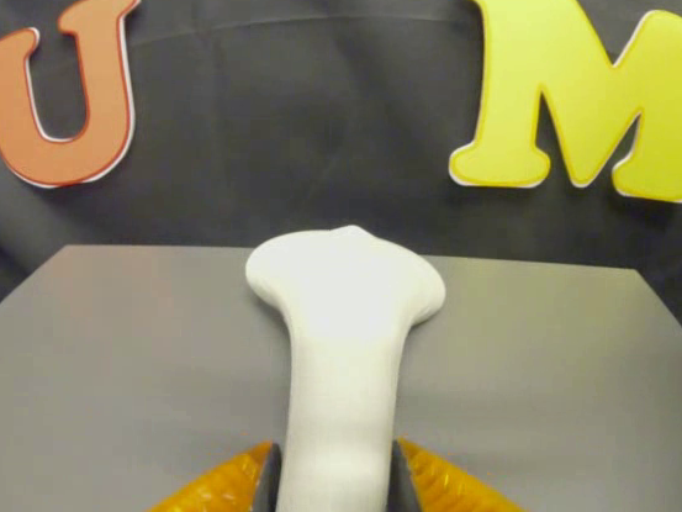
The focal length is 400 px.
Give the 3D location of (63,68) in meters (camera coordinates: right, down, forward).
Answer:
(-0.330, -0.272, 0.333)

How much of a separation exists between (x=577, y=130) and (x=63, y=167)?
1.995 feet

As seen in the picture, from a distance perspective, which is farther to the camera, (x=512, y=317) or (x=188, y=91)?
(x=188, y=91)

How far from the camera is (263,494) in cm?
10.1

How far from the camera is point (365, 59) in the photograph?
0.350 metres

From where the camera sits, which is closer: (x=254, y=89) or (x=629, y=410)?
(x=629, y=410)

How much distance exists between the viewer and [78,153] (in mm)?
393

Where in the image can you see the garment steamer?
[336, 400]

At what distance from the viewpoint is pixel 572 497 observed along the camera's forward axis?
0.350 ft

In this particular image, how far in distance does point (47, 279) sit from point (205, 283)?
14.3cm

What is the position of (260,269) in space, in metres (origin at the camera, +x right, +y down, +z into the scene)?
(-0.043, 0.008, 0.211)

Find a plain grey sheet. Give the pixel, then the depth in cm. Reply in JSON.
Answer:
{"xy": [94, 373], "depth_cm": 16.6}

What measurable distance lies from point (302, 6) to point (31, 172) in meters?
0.413

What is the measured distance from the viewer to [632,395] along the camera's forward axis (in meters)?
0.153

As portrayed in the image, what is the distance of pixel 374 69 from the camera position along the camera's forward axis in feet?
1.162

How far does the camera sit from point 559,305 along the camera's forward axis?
0.742 feet

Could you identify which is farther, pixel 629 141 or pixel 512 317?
pixel 629 141

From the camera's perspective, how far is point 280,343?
19.2 centimetres

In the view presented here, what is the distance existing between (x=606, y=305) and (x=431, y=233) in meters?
0.246
